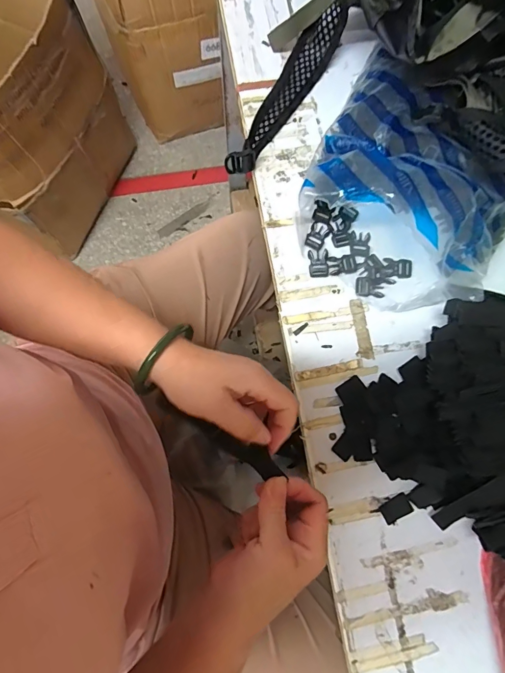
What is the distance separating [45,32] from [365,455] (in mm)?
966

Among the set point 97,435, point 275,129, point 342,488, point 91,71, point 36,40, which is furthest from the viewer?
point 91,71

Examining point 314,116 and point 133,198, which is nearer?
point 314,116

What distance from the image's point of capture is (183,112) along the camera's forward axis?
3.859 ft

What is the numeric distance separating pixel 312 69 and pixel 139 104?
865 mm

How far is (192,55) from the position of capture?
0.998m

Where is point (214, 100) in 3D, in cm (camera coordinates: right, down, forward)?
(-11.1, -70.1, 115.1)

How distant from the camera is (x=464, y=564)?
385 mm

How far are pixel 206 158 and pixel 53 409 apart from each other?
121.4 centimetres

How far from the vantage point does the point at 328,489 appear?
397 millimetres

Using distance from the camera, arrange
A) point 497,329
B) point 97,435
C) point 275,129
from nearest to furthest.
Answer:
point 97,435
point 497,329
point 275,129

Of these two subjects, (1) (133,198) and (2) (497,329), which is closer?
(2) (497,329)

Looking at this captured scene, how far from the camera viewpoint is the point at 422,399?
0.397m

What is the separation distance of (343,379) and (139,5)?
962mm

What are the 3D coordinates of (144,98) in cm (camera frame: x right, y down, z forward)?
(-31.0, -68.7, 111.6)

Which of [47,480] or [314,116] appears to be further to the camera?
[314,116]

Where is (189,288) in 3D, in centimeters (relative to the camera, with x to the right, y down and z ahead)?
(-8.6, -6.6, 53.0)

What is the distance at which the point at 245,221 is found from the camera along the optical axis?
0.551 metres

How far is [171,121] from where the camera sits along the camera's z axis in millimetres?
1204

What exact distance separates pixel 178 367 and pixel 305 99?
388 mm

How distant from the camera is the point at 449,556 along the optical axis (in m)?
0.386

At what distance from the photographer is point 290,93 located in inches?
18.85

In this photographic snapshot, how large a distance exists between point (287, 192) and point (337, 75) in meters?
0.175
